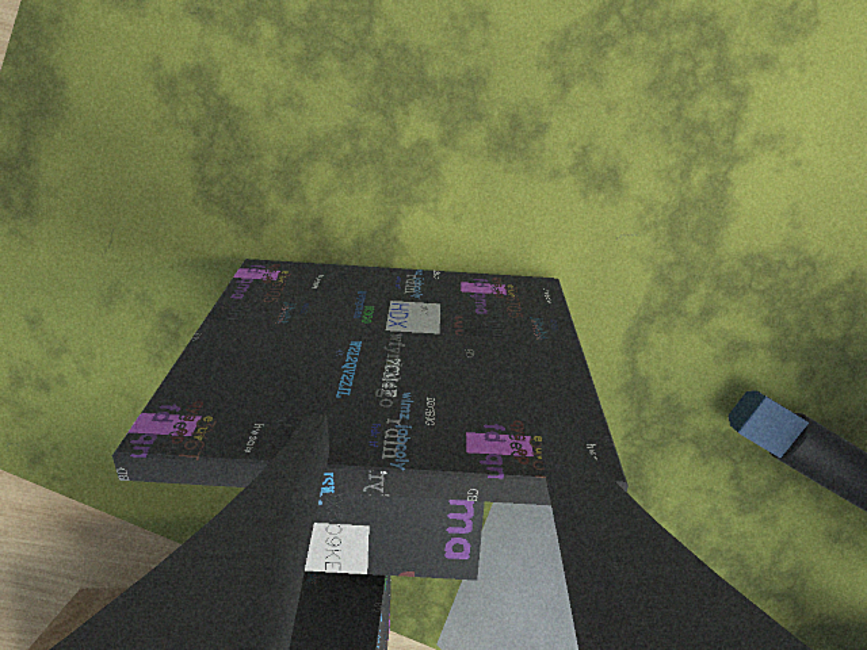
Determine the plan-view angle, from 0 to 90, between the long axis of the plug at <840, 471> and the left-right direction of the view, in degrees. 31
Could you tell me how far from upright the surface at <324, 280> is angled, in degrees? 17
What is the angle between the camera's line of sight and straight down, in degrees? 14
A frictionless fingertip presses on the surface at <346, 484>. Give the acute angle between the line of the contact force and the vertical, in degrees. 17
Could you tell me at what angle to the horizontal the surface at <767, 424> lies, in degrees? 0
